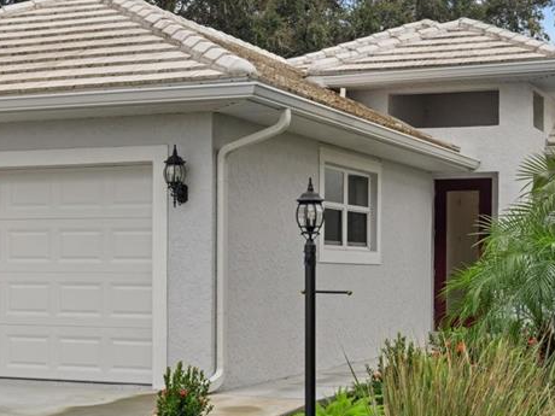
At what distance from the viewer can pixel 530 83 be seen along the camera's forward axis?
16.7 metres

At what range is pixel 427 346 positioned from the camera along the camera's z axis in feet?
24.1

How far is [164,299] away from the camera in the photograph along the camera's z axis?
10998mm

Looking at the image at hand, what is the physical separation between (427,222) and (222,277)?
22.3 ft

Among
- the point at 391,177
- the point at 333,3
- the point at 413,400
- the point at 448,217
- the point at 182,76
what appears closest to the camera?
the point at 413,400

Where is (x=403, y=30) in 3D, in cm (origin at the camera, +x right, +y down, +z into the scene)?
(213, -299, 1963)

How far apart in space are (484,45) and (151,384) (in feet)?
28.1

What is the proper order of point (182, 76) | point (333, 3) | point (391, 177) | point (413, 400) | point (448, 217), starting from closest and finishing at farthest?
1. point (413, 400)
2. point (182, 76)
3. point (391, 177)
4. point (448, 217)
5. point (333, 3)

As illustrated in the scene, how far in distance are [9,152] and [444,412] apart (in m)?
7.83

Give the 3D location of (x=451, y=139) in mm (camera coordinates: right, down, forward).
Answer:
(2581, -1012, 17126)

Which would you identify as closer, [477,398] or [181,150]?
[477,398]

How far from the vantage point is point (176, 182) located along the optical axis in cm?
1082

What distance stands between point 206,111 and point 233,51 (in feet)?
7.80

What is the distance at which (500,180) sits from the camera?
55.4ft

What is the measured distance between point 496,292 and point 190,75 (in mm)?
3902

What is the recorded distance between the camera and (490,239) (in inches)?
329

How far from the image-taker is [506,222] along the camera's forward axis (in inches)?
328

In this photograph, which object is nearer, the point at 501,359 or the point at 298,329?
the point at 501,359

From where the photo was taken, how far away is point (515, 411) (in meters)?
4.79

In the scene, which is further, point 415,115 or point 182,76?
point 415,115

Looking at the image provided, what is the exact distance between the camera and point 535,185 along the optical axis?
860 centimetres

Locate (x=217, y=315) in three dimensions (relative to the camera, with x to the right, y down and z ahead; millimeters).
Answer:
(-575, 1034, 10945)

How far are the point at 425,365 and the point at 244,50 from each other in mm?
9893
